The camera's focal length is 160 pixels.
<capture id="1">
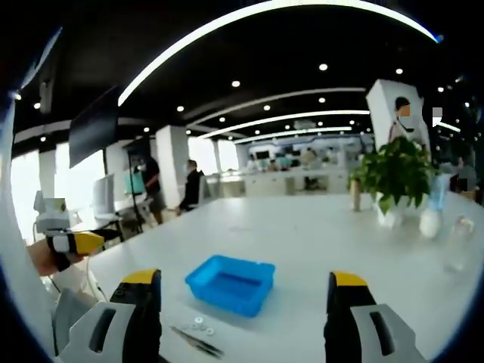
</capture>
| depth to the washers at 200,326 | 7.9 inches |
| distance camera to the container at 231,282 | 12.7 inches |
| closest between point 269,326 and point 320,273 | point 269,326 |
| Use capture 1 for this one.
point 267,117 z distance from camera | 162.8 inches |
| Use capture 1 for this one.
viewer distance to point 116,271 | 12.4 inches |
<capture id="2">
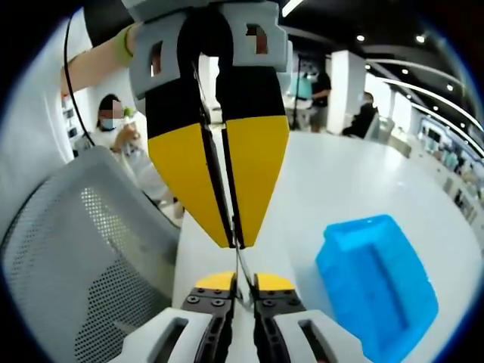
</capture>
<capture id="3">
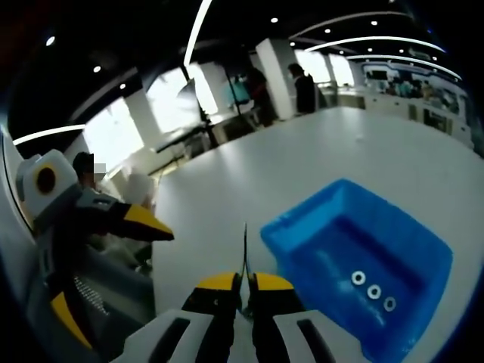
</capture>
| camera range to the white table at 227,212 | 10.9 inches |
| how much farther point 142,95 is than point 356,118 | 85.2 inches |
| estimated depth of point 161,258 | 8.9 inches |
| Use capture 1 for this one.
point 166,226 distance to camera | 24.4 inches |
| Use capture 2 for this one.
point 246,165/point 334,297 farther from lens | point 334,297 |
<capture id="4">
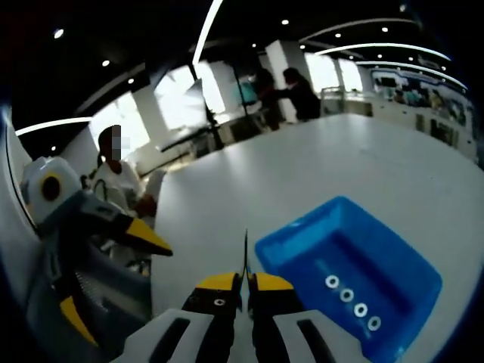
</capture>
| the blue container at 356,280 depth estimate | 4.9 inches |
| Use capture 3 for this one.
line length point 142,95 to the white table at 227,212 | 163.8 inches |
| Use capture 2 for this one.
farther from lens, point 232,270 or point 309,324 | point 232,270 |
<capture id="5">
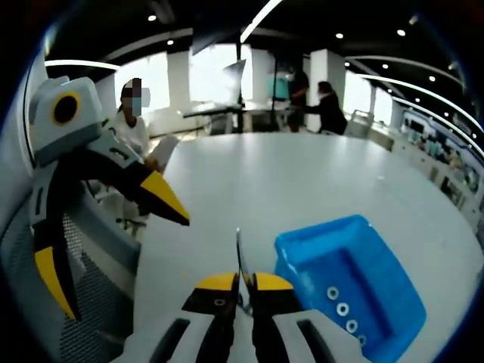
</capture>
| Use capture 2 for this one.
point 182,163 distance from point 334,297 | 7.0 inches |
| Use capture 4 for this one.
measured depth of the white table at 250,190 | 13.6 inches |
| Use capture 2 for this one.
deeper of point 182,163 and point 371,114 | point 371,114 |
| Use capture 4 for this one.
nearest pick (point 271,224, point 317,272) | point 317,272 |
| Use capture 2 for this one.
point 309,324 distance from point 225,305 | 1.5 inches |
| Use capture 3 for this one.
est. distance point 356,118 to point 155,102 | 157.1 inches |
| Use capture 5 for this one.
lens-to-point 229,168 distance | 15.0 inches |
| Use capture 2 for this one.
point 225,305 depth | 2.4 inches |
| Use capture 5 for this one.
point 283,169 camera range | 14.9 inches |
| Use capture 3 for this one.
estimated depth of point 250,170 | 15.5 inches |
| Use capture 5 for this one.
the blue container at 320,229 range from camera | 6.0 inches |
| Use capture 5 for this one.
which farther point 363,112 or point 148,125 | point 148,125 |
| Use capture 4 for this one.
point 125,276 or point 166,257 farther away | point 166,257 |
